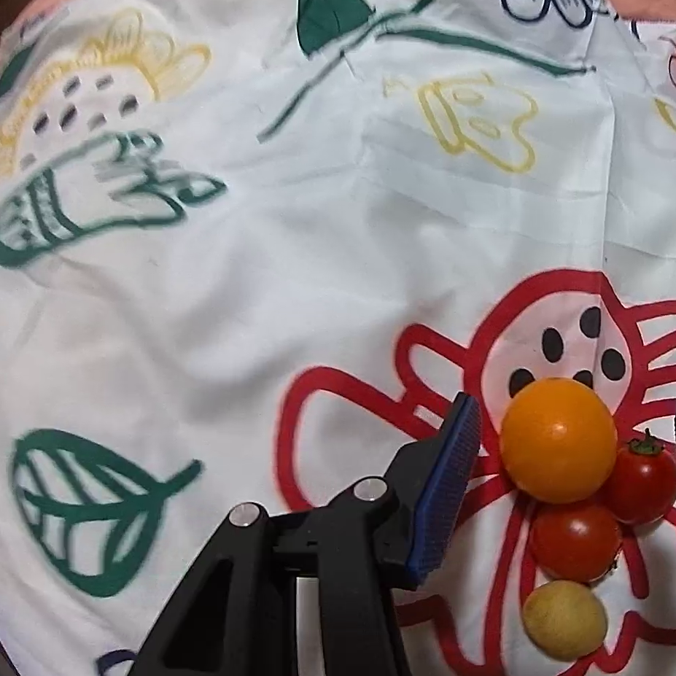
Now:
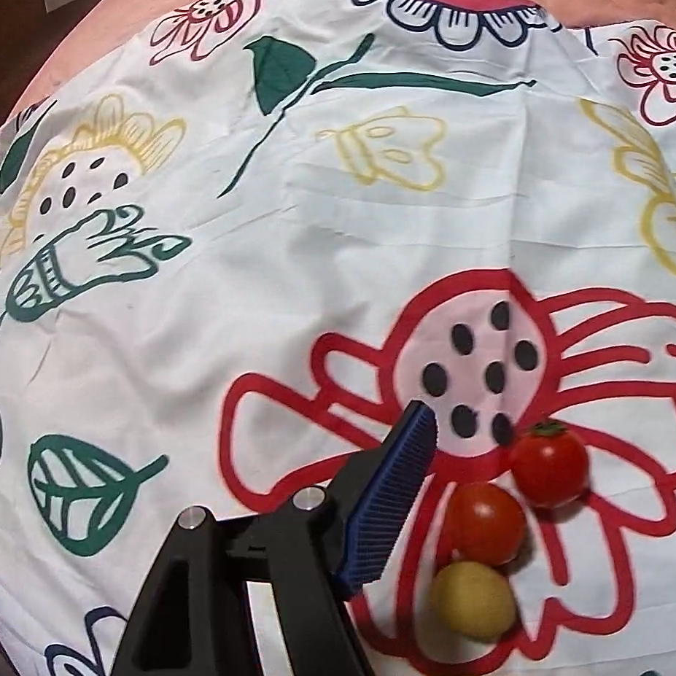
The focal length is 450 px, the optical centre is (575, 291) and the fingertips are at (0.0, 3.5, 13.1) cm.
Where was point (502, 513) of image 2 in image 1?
[596, 530]
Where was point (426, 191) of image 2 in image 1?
[516, 173]
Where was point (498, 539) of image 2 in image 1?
[590, 556]
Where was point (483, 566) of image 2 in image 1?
[575, 585]
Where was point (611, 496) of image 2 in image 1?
out of view
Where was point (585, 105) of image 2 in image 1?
[659, 106]
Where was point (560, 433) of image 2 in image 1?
[658, 452]
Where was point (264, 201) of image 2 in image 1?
[332, 153]
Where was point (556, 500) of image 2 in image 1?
[645, 517]
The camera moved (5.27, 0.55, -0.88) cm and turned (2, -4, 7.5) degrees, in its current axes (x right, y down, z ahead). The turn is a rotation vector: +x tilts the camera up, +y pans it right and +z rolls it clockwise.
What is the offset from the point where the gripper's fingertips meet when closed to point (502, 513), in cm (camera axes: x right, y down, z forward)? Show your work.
In image 1: (596, 530)
Lens distortion: too large to triangulate
Estimated depth: about 13.3 cm
Right of the camera: about -2.4 cm
Down from the camera: about 7.2 cm
From the fingertips = (right, down, depth) - fingertips = (-2.4, 7.2, 13.3) - (0.0, 3.5, 13.1) = (-2.4, 3.7, 0.2) cm
Would the fingertips close on that exact spot? no
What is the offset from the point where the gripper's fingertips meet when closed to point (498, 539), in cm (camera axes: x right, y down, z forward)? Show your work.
In image 1: (590, 556)
Lens distortion: too large to triangulate
Estimated depth: about 13.0 cm
Right of the camera: about -2.5 cm
Down from the camera: about 8.1 cm
From the fingertips = (right, down, depth) - fingertips = (-2.5, 8.1, 13.0) - (0.0, 3.5, 13.1) = (-2.5, 4.6, -0.1) cm
Would the fingertips close on that exact spot? no
